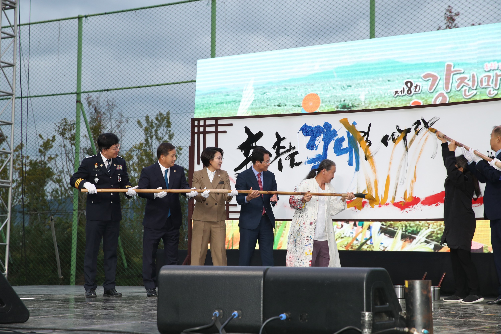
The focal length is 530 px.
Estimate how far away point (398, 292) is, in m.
5.488
